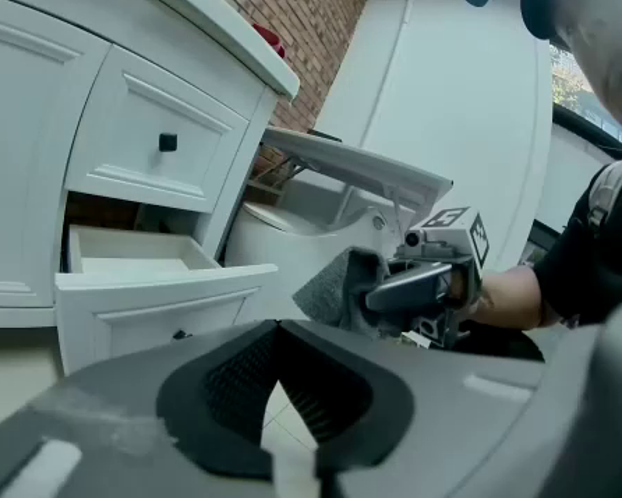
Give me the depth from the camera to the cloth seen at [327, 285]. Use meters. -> 0.180 meters.
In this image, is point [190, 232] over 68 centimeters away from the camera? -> No.
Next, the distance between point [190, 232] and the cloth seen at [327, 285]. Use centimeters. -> 42.0 centimeters.
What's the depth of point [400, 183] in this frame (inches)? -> 24.6 inches.
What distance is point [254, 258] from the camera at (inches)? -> 30.0 inches.
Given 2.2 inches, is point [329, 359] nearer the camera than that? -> No.
